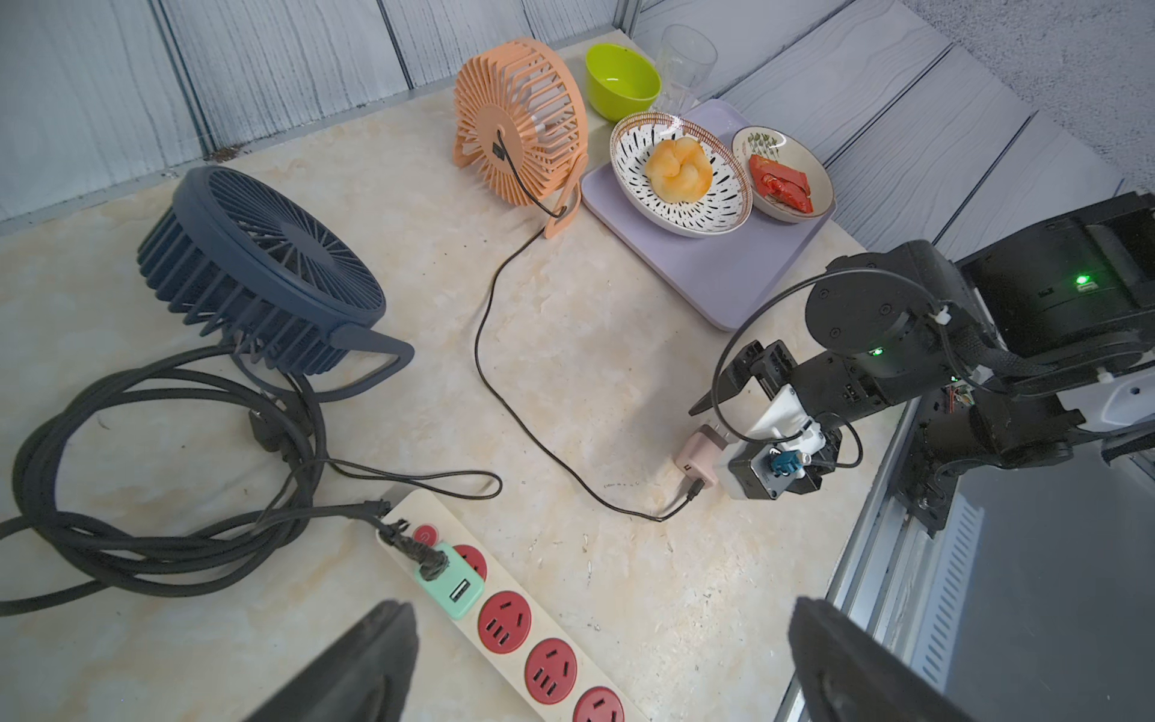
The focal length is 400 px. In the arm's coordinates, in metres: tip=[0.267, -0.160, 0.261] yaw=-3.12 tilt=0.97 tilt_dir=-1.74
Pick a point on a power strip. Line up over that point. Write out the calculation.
Power strip: pixel (507, 625)
Spot straight below the gripper: (508, 606)
Error right in the image: about 0.001 m
Error up in the image: about -0.011 m
Image right, in the arm's axes = (cos(yaw), sin(yaw)) = (cos(-3.12), sin(-3.12)) = (-1.000, -0.022)
Image up, in the arm's axes = (-sin(yaw), cos(yaw)) = (0.022, -1.000)
Move = error right * image right + error up * image up = 0.001 * (-1.000, -0.022) + (-0.011) * (0.022, -1.000) = (-0.001, 0.011) m
New position = tip + move = (0.267, -0.160) + (-0.001, 0.011) = (0.266, -0.149) m
Distance to move = sqrt((-0.001)^2 + 0.011^2) = 0.011 m
Already lined up (within 0.02 m)? 0.011 < 0.02, so yes
